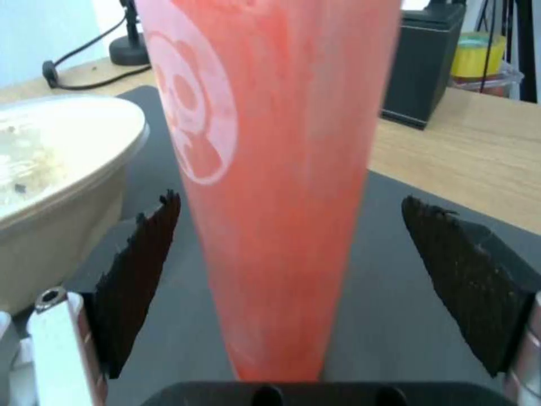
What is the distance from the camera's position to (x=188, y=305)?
0.585 ft

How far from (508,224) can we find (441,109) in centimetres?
18.2

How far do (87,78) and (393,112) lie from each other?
0.526m

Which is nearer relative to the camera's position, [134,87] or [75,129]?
[75,129]

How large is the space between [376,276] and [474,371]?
64mm

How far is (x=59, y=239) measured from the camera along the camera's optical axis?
0.164 metres

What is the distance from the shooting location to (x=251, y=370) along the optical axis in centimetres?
12.6

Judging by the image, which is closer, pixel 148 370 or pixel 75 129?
pixel 148 370

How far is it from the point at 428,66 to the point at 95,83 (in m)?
0.511

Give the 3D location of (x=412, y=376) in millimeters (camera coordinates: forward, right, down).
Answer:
(146, 76, 71)

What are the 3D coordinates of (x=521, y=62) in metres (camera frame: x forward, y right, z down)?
(1.537, 1.417, -0.594)

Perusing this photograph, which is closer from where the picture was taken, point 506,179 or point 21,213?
point 21,213

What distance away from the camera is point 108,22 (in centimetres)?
90.3

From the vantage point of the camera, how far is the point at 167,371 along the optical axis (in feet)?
0.498

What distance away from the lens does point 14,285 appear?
0.156m

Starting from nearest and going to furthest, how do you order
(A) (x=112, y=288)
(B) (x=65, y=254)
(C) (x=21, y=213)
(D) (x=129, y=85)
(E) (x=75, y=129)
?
(A) (x=112, y=288) → (C) (x=21, y=213) → (B) (x=65, y=254) → (E) (x=75, y=129) → (D) (x=129, y=85)

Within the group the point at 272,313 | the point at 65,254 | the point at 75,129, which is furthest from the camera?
the point at 75,129

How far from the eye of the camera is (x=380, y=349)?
0.510 ft

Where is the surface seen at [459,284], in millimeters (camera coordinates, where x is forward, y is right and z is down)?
(91, 63, 21)

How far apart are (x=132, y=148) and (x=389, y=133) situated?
10.56 inches

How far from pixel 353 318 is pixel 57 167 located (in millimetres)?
242

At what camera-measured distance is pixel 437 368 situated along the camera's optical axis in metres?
0.147

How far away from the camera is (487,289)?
81mm
